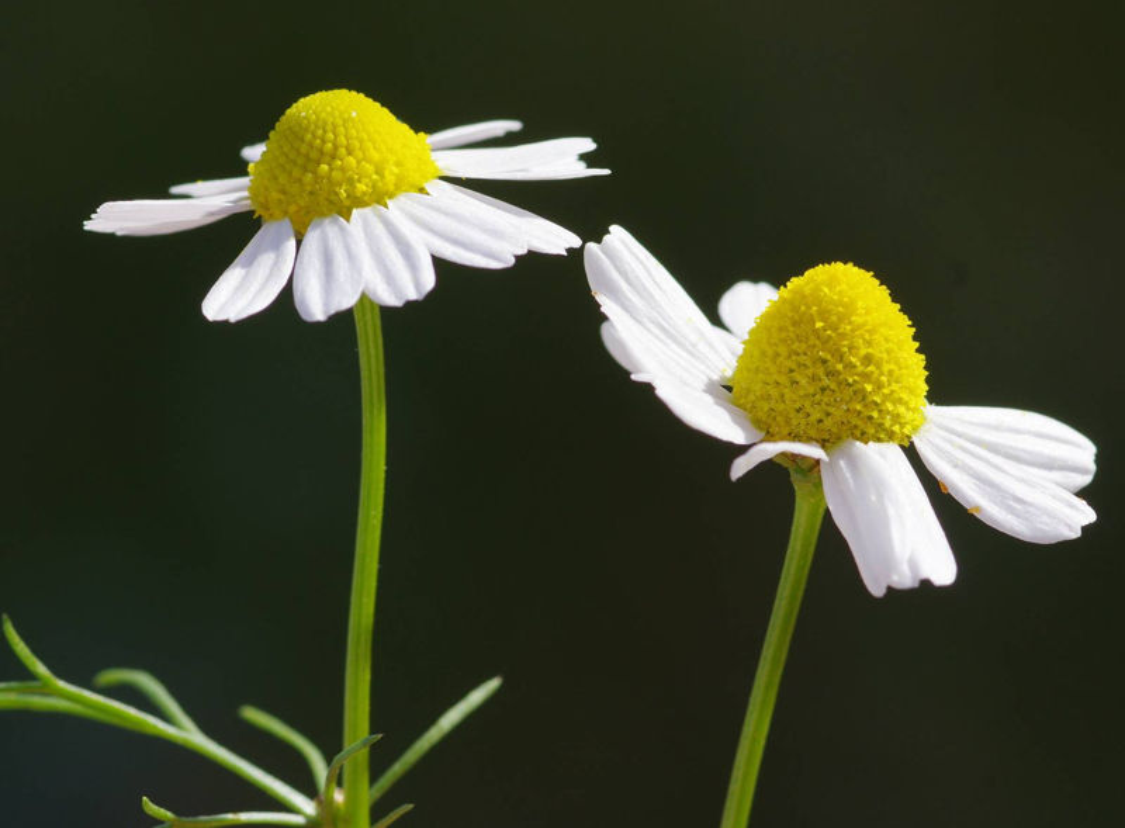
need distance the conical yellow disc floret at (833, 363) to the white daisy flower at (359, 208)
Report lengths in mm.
roughly 21 millimetres

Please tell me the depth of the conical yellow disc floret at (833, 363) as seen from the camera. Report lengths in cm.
About 8.5 centimetres.

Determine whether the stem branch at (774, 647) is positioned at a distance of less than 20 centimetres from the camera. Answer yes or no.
yes

